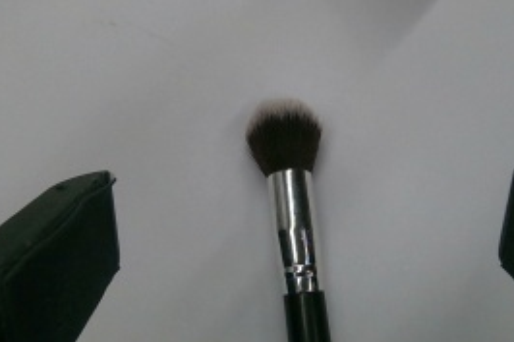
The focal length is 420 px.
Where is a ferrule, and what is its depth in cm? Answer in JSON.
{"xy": [288, 186], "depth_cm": 17.7}
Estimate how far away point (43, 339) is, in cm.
6.7
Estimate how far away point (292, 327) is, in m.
0.160
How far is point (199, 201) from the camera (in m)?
0.200
